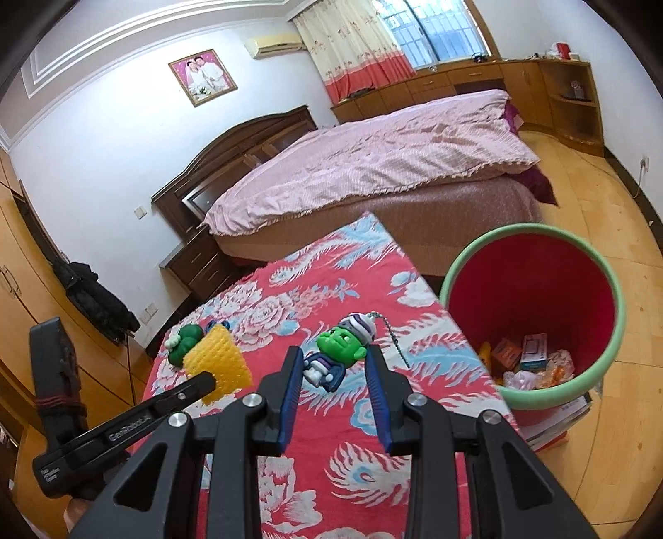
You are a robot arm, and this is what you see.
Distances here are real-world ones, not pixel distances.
If I drew a straight line from pixel [477, 369] to pixel [394, 217], how long would it be?
Answer: roughly 654 mm
Is pixel [397, 321] in excess of 100 mm from the lens? Answer yes or no.
Answer: Yes.
Which is the far one, pixel [479, 449] or pixel [477, 369]?
Answer: Probably pixel [477, 369].
please estimate depth for pixel [442, 180]
Answer: Roughly 611 mm from the viewpoint.
What's the depth of pixel [372, 139] in this frame?
Answer: 1277 mm.
Depth of pixel [516, 229] from the viewer?
Answer: The camera is 279 mm from pixel [516, 229].
What's the distance between pixel [372, 139] and pixel [479, 449]?
Answer: It comes to 1530 mm.
how far away is pixel [516, 229] from pixel [397, 321]
Answer: Around 222 mm.
